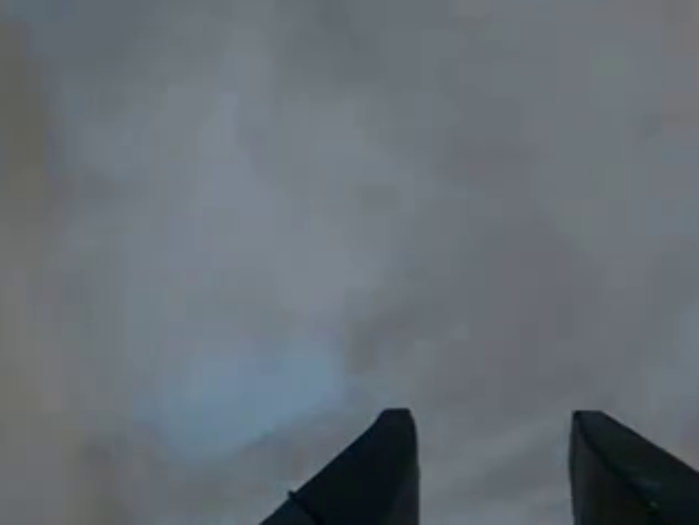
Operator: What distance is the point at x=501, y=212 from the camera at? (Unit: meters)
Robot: Close to 0.173 m.
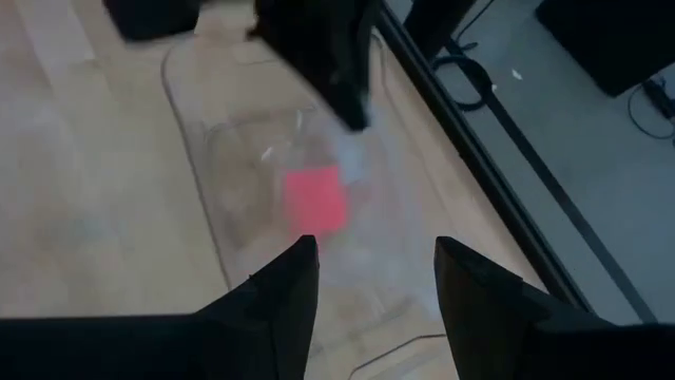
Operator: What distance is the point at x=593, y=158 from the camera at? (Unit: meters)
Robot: Close to 1.588 m.
